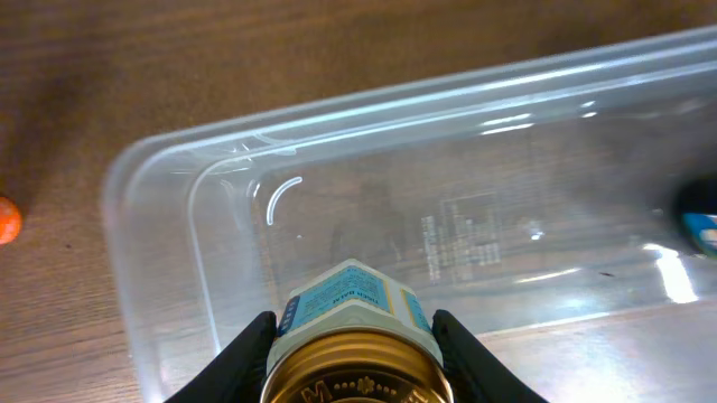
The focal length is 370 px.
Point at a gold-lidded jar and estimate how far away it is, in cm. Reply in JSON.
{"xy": [360, 364], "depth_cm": 6.6}
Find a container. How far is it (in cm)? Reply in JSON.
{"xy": [486, 179], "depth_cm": 19.8}
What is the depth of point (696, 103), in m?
0.193
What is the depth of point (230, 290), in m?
0.205
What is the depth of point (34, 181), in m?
0.204
